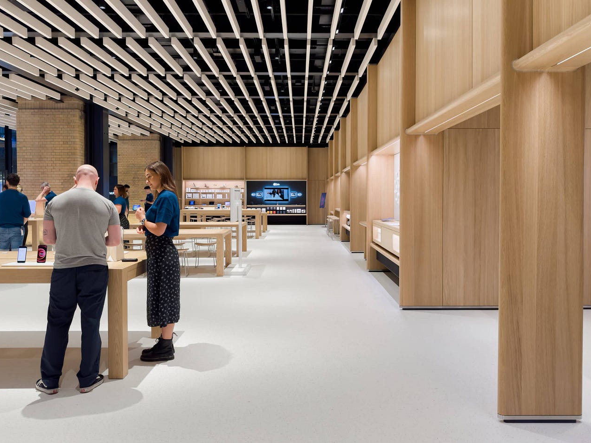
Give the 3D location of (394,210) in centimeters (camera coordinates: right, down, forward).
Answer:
(207, -24, 1013)

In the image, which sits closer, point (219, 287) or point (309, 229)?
point (219, 287)

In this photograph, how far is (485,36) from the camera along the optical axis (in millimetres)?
3821

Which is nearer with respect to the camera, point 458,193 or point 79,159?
point 458,193

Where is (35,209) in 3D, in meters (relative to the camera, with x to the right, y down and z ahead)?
(-6.12, -0.29, 11.51)

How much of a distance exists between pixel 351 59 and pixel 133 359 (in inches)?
306

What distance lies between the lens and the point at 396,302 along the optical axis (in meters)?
6.53

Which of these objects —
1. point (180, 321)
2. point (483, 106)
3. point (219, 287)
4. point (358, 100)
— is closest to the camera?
point (483, 106)

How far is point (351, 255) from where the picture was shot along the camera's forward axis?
11.9 metres

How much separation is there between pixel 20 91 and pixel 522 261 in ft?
40.3

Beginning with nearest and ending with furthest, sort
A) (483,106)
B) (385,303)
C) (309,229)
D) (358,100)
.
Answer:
1. (483,106)
2. (385,303)
3. (358,100)
4. (309,229)

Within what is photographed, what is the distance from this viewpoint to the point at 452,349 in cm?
444

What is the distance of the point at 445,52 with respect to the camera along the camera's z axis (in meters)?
4.91

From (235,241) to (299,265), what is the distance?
5.29 metres

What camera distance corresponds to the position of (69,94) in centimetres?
1268

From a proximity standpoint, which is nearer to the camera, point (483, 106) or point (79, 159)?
point (483, 106)

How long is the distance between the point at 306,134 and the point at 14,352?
17.3 m

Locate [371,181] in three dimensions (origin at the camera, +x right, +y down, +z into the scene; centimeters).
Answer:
(153, -81, 984)

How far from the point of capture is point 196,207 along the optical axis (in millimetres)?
21159

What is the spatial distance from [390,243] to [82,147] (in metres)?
9.59

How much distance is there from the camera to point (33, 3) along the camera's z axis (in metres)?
6.38

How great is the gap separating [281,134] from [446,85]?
54.6 feet

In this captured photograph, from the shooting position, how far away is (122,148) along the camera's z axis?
778 inches
